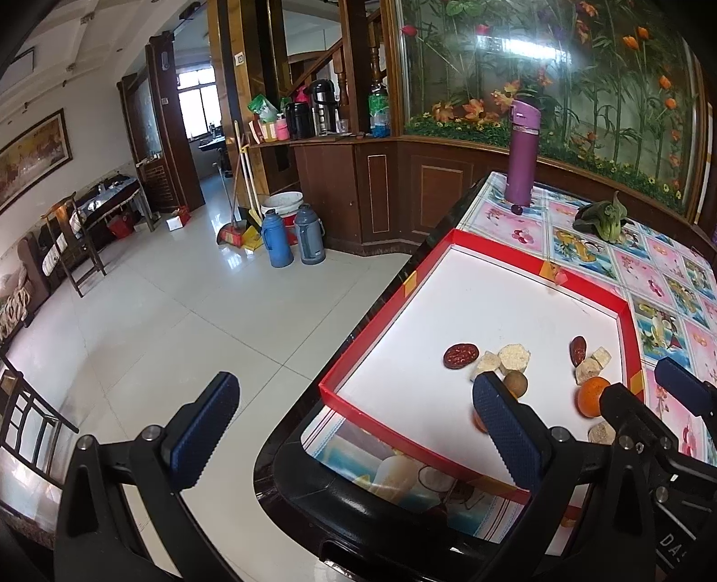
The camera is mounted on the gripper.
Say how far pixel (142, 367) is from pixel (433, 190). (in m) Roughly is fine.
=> 1.9 m
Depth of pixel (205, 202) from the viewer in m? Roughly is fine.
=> 3.1 m
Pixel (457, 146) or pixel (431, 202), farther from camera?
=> pixel (431, 202)
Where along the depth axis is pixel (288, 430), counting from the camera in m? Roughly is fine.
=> 0.2 m
